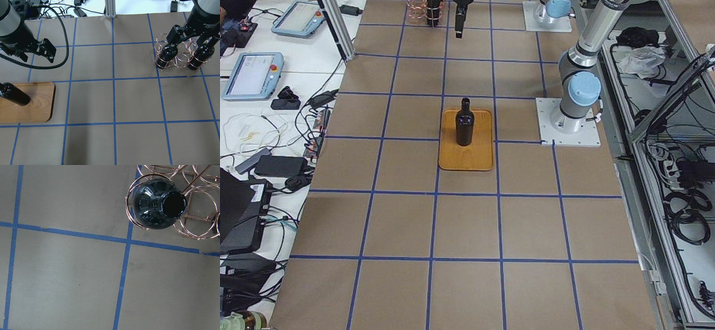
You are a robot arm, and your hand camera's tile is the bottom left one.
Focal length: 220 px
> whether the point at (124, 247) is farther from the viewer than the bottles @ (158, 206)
Yes.
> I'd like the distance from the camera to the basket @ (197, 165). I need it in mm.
456 millimeters.
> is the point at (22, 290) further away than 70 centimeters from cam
No.
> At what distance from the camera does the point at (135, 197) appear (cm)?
31.7 centimeters.
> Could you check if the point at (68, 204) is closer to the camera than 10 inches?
No.
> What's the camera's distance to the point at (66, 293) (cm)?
49.1 centimeters.
